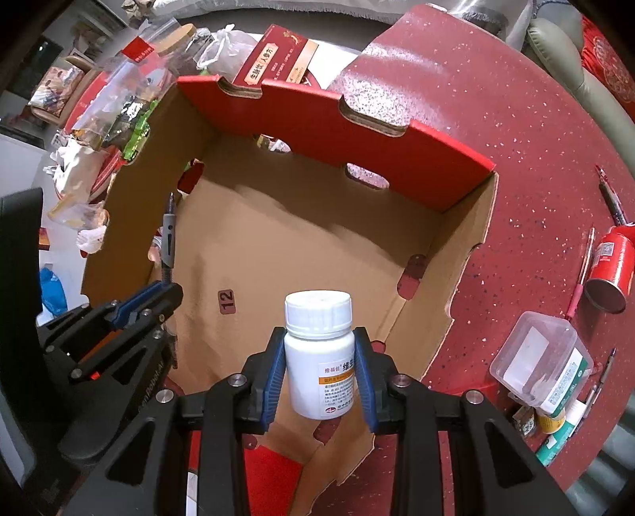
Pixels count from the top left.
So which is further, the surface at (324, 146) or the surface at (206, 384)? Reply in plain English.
The surface at (206, 384) is further away.
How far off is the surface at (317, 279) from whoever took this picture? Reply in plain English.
19.1 centimetres or so.
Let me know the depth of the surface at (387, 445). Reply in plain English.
18.0 centimetres from the camera.
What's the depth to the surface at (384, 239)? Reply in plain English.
It's about 18.6 centimetres away.
